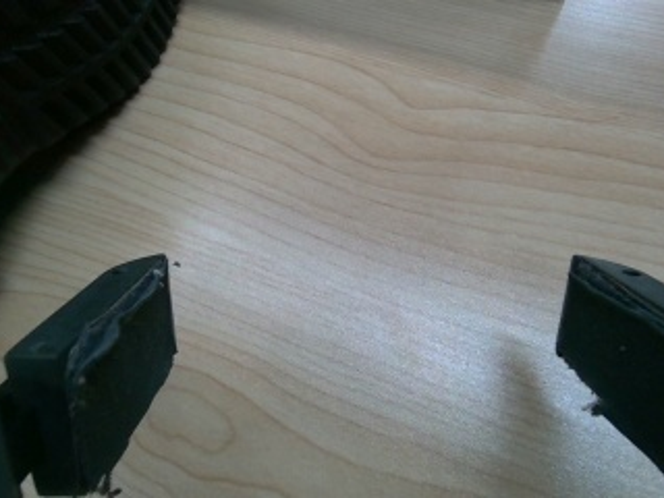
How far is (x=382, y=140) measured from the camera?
0.15 m

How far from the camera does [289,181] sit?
0.15 meters

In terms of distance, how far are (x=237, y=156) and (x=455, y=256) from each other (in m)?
0.08

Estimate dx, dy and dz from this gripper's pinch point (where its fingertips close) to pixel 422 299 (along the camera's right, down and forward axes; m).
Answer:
(0.018, 0.008, 0.012)

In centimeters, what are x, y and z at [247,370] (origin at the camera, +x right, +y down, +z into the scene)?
(-2.2, 3.2, 12.0)

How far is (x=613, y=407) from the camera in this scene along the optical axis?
0.08m

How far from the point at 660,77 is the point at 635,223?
0.204 ft

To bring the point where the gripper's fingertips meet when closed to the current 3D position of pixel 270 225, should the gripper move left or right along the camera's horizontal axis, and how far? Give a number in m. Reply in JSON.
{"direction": "left", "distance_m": 0.026}

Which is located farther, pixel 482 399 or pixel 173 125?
pixel 173 125

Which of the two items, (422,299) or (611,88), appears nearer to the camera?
(422,299)

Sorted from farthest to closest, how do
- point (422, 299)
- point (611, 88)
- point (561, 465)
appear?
point (611, 88) > point (422, 299) > point (561, 465)

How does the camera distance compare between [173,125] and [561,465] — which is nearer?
[561,465]

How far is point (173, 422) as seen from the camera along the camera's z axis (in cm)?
11.5

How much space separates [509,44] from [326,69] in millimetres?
69

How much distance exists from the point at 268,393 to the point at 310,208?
57 millimetres

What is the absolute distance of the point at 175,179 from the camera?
0.500 feet

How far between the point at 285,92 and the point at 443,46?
63 millimetres

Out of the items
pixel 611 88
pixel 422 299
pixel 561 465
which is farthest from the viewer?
pixel 611 88

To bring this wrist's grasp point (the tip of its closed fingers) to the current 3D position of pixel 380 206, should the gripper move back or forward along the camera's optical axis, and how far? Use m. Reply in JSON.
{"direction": "forward", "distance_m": 0.028}

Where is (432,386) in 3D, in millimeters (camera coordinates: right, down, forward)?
(25, 35, 114)

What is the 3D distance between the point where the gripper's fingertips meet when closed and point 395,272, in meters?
0.02

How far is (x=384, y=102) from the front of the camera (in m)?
0.16

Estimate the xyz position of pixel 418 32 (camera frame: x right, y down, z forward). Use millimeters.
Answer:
(34, -85, 176)

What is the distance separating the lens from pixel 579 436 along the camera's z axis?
4.16 inches

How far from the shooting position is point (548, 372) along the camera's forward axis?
11.3 cm

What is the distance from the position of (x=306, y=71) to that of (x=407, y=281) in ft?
0.31

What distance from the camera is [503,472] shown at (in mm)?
104
